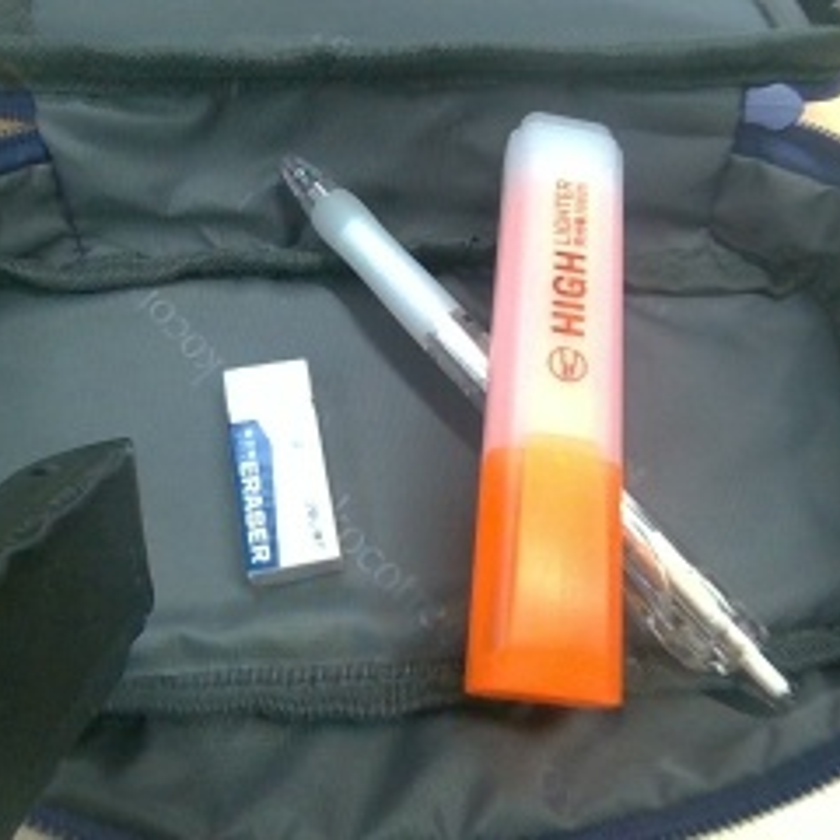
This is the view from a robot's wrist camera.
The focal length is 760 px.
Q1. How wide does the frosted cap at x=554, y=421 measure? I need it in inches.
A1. About 0.9 inches

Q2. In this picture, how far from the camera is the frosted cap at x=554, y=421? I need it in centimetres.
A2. About 13.2 centimetres

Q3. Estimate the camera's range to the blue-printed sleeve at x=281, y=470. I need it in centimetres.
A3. About 14.6 centimetres

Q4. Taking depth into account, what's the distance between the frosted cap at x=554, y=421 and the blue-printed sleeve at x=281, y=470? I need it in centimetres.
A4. About 5.3 centimetres

